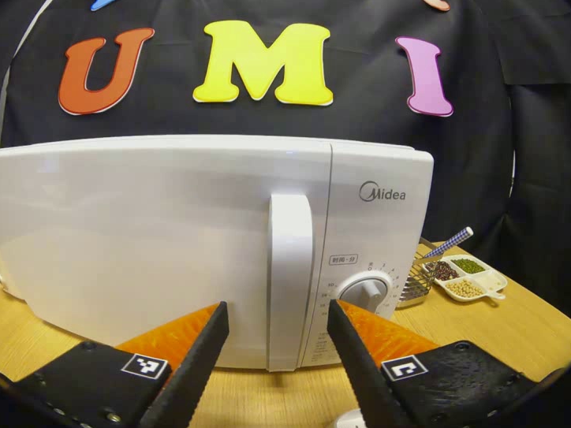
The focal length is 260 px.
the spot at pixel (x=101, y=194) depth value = 0.12 m
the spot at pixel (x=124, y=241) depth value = 0.13 m
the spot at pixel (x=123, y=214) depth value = 0.13 m
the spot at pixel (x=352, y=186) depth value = 0.13 m
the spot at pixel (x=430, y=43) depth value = 0.47 m
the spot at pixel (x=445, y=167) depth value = 0.57 m
